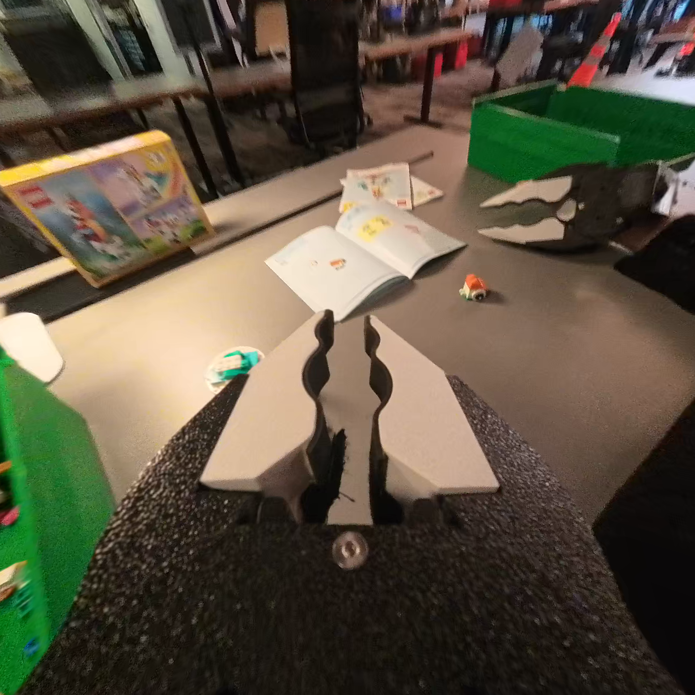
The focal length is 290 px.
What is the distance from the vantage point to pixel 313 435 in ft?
0.245

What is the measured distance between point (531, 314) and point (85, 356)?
520 mm

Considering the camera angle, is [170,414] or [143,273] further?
[143,273]

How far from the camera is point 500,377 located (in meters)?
0.284

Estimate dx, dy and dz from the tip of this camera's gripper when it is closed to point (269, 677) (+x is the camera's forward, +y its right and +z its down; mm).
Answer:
(-115, -10, 58)

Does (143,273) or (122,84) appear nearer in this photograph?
(143,273)

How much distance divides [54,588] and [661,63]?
252.1 cm

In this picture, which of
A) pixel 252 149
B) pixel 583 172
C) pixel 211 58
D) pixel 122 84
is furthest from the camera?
pixel 211 58

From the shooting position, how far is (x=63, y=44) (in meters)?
1.996

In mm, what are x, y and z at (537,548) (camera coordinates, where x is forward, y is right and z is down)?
(54, 35, 37)

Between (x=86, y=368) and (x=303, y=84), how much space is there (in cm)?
212.5

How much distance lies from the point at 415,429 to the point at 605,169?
17.13 inches

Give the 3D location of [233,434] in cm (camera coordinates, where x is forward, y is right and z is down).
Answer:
(7.5, -2.9, 2.2)

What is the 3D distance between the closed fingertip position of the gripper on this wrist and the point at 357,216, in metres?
0.362

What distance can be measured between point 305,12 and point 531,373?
2.165m

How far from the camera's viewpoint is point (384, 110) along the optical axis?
3.769 meters

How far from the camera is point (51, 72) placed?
2.017 meters

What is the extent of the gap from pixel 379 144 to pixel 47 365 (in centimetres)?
78.0

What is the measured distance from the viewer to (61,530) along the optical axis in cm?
15.3

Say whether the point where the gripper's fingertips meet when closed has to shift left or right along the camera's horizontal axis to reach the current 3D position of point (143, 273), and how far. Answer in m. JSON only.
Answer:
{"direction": "left", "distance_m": 0.310}

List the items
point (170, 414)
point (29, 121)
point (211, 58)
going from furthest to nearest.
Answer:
point (211, 58)
point (29, 121)
point (170, 414)

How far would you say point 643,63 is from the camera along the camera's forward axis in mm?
2953

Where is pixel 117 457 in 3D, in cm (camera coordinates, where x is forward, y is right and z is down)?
(26.0, -20.5, 9.8)

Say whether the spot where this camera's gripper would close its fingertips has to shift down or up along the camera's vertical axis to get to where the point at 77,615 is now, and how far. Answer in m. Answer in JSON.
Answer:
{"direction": "down", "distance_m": 0.057}

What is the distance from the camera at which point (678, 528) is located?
7.64 inches

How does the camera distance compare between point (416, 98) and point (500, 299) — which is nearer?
point (500, 299)

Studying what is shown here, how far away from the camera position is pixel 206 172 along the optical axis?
7.345 ft
